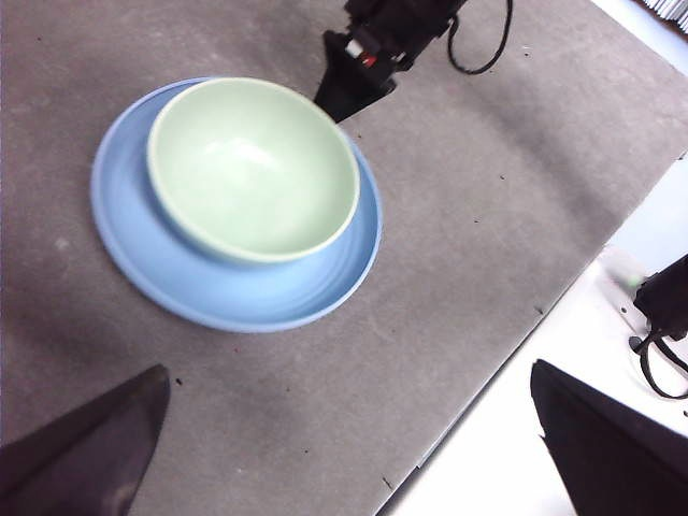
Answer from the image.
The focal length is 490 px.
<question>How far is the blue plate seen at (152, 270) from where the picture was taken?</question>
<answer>32.5 cm or so.</answer>
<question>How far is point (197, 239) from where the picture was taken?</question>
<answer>32.5 cm or so.</answer>
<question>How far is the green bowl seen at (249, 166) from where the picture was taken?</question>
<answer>38.8 cm or so.</answer>
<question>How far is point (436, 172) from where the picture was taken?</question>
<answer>51.4 cm or so.</answer>
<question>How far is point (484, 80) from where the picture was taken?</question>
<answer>63.3 cm or so.</answer>
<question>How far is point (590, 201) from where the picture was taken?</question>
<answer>56.7 cm or so.</answer>
